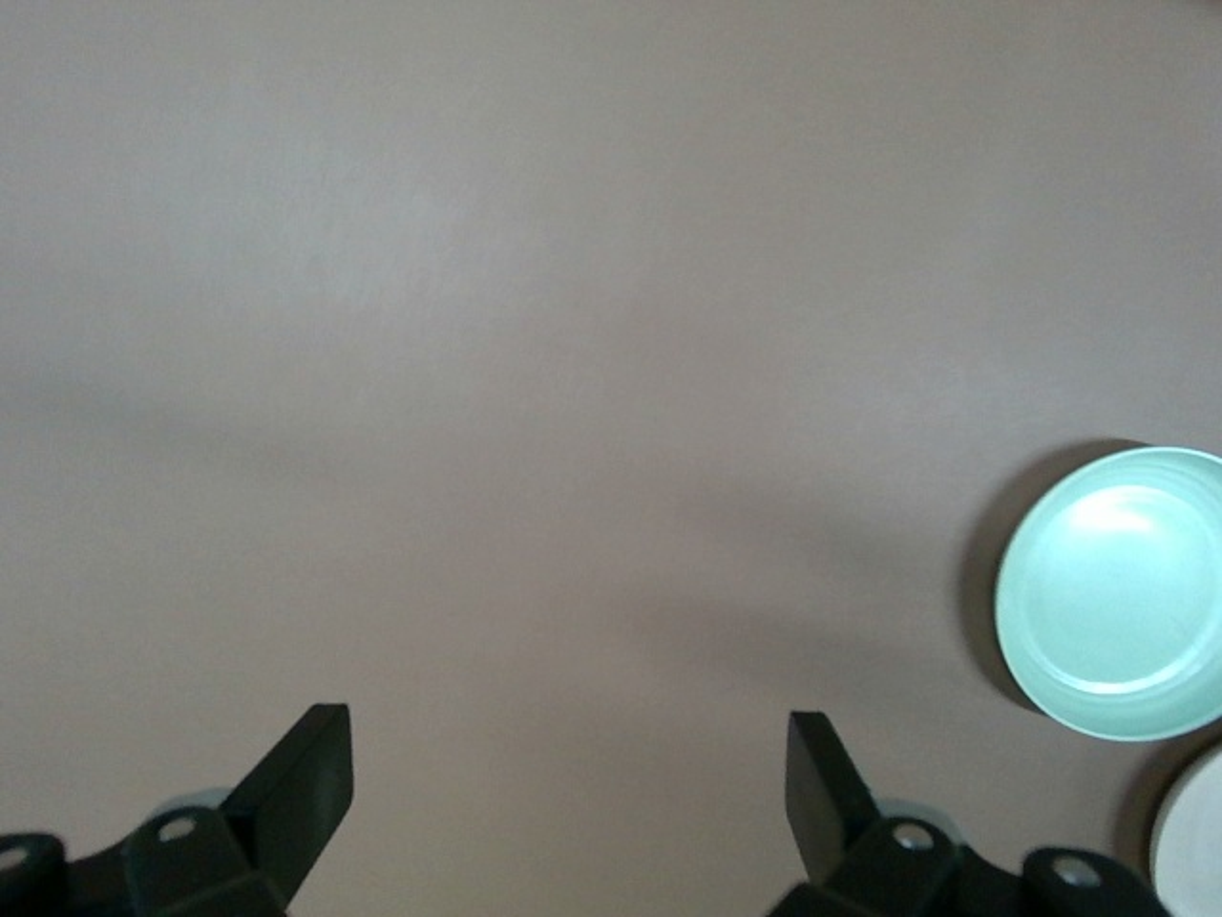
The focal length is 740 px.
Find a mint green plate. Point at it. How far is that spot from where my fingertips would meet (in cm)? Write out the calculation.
Where the fingertips would meet: at (570, 746), depth ≈ 16.4 cm
Mint green plate: at (1110, 581), depth ≈ 49.5 cm
Ahead = object depth - fingertip depth = 49.5 - 16.4 = 33.1 cm
Right of the fingertips ≈ 34.3 cm
Down from the fingertips ≈ 1.5 cm
Total distance = √(ahead² + right² + down²) = √(33.1² + 34.3² + 1.5²) = 47.7 cm
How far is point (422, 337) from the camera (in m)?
0.467
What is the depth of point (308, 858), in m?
0.131
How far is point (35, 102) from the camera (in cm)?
44.1
